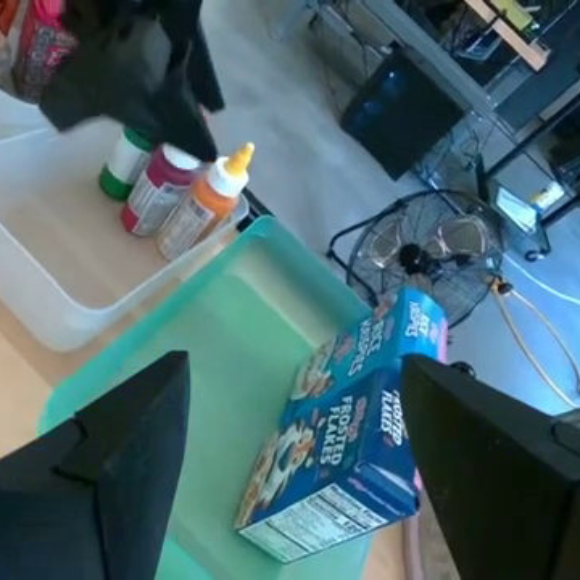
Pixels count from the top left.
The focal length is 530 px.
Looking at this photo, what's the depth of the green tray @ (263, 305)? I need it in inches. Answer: 18.1
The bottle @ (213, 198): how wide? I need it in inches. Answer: 1.2
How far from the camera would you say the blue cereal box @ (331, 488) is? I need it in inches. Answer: 10.5
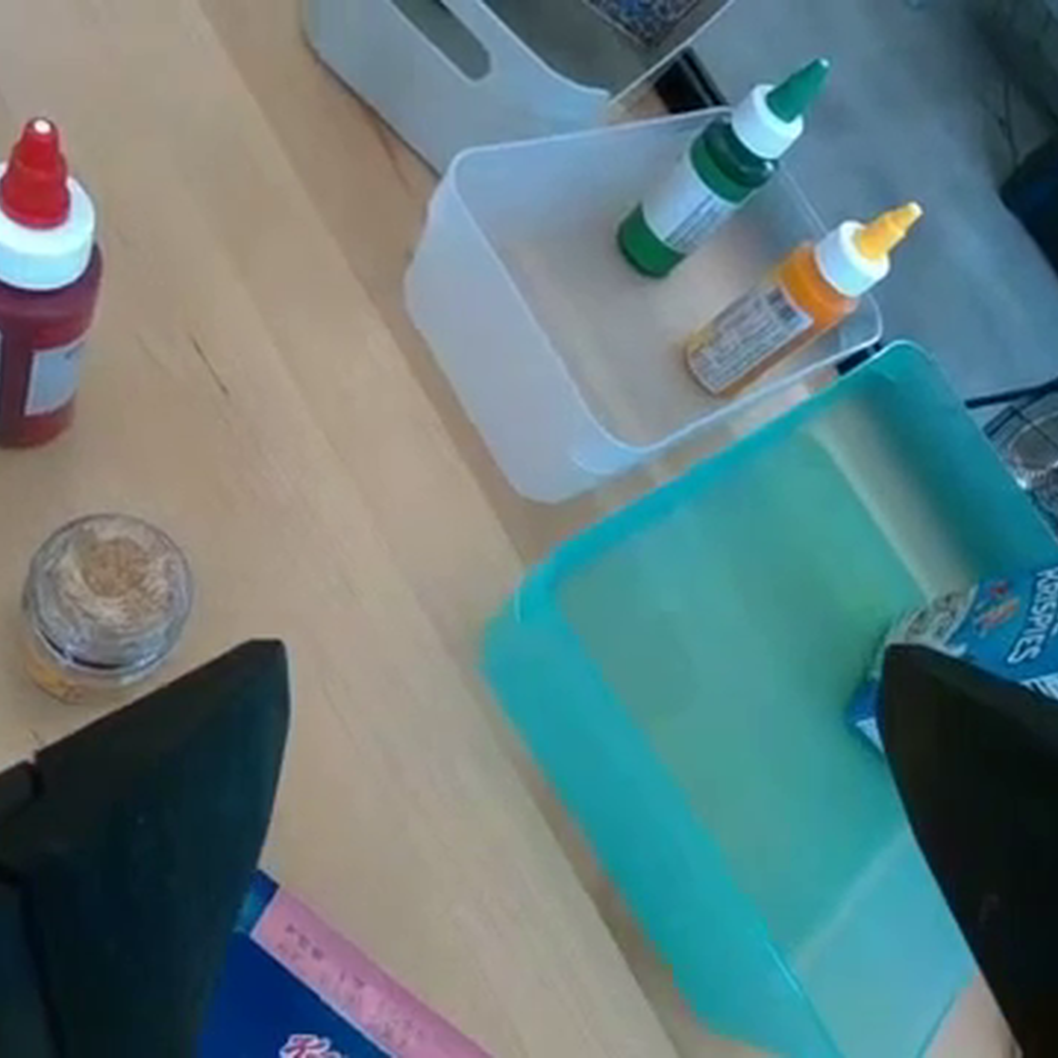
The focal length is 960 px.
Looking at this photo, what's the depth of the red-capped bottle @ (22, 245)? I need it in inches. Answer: 8.6
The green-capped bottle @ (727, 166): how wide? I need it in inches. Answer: 1.3
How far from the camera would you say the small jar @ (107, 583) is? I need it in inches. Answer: 9.2
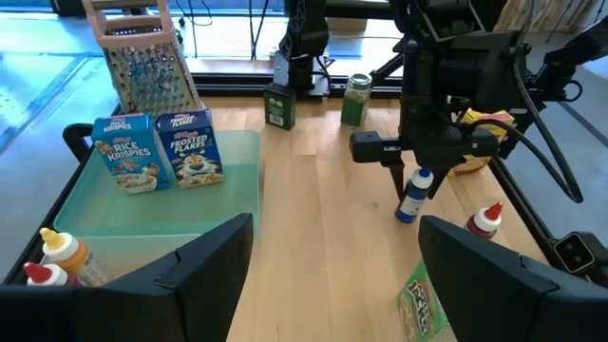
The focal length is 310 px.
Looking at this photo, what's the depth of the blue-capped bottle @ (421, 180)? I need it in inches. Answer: 16.6
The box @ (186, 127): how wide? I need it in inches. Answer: 2.9
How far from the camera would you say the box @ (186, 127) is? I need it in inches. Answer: 16.9
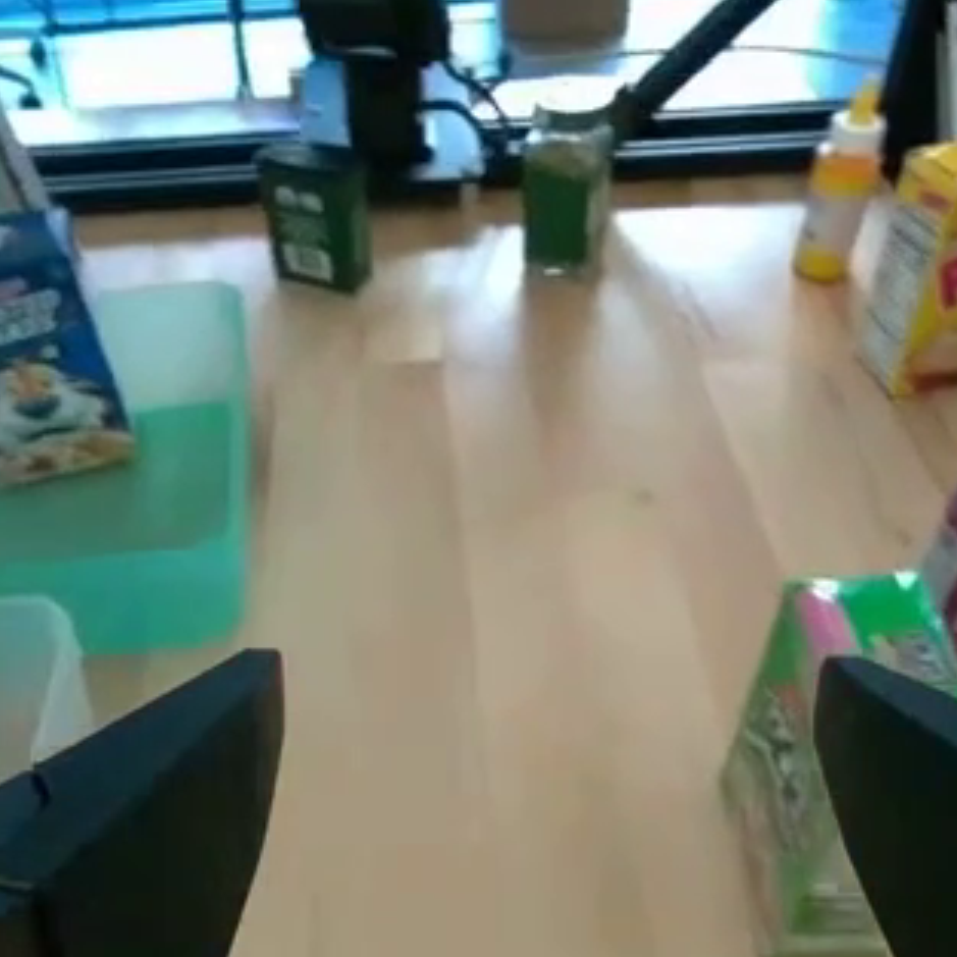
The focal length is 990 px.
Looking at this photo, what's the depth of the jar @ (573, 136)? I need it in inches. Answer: 22.1
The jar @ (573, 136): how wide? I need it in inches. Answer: 1.9
